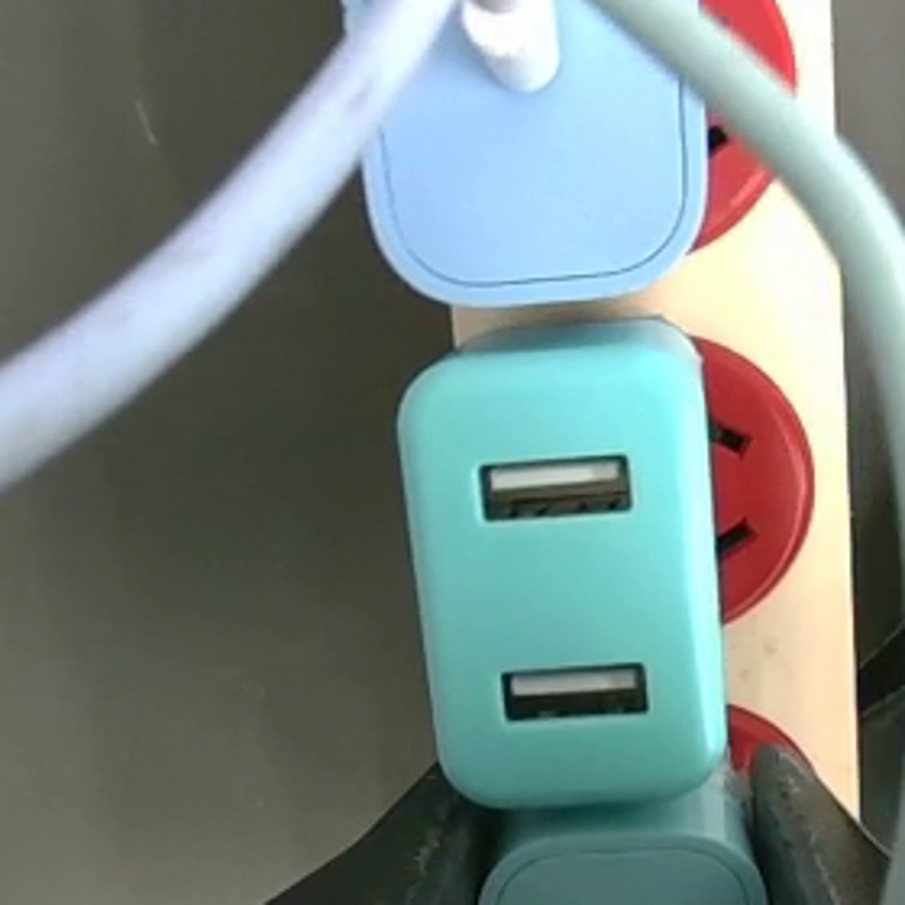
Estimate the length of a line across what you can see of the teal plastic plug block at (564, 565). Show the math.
Real size ≈ 2.5 cm
Endpoints: (415, 579), (711, 552)
Apparent size = sqrt((711 - 415)^2 + (579 - 552)^2) = 297 px
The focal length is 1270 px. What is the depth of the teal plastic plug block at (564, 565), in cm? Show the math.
Depth = focal length * real size / apparent size = 1270 * 2.5 / 297 = 10.7 cm
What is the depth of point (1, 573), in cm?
13.9
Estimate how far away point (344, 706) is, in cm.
16.9
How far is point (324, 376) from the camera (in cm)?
16.0
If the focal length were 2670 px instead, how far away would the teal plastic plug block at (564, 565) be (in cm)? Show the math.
Depth = focal length * real size / apparent size = 2670 * 2.5 / 297 = 22.5 cm
